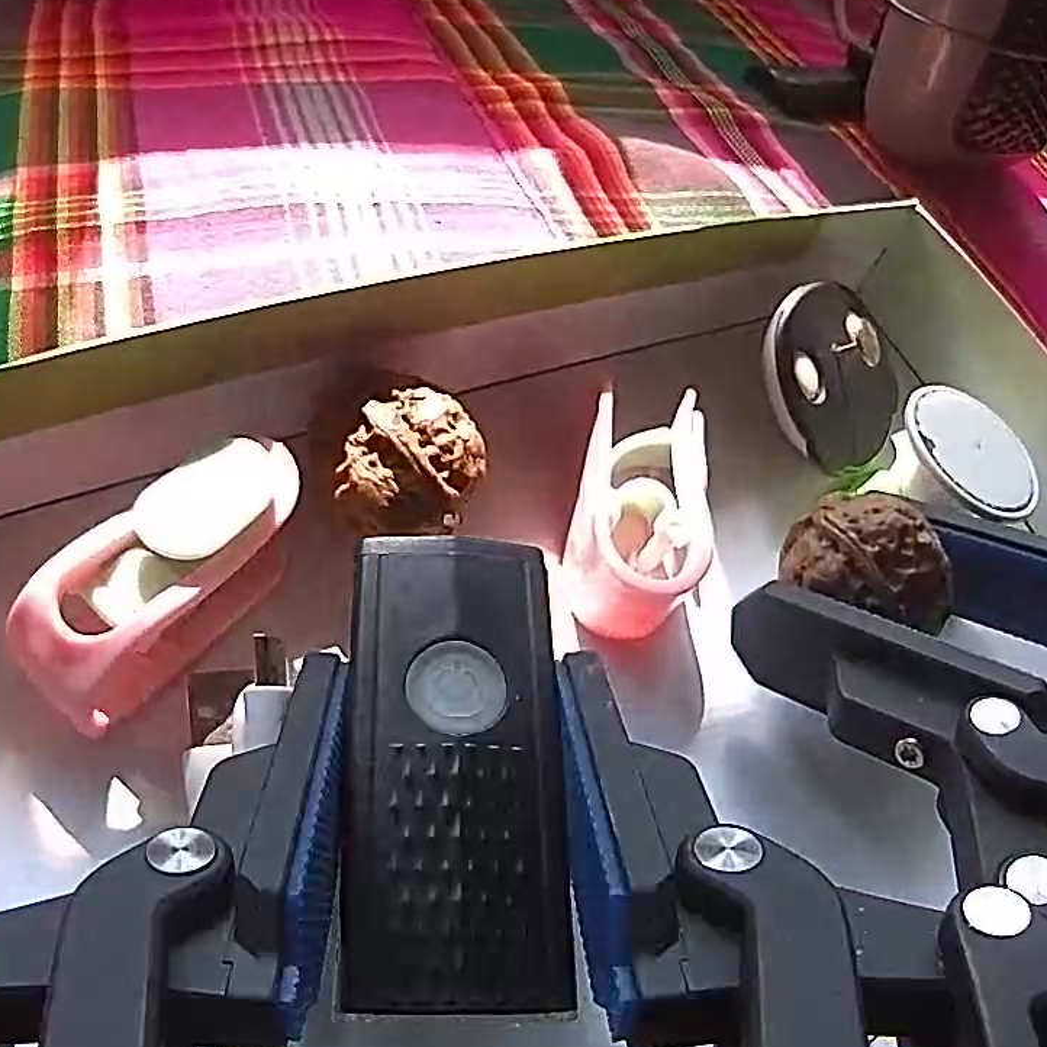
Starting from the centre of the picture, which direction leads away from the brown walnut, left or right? left
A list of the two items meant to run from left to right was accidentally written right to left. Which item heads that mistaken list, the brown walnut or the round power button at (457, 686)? the brown walnut
